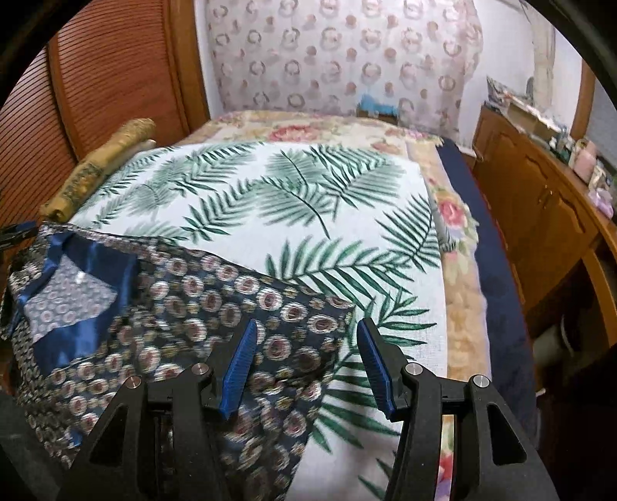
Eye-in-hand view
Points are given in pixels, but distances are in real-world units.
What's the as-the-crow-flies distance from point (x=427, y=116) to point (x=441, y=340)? ~197.5 cm.
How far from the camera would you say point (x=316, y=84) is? ~152.7 cm.
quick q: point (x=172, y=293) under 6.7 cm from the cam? No.
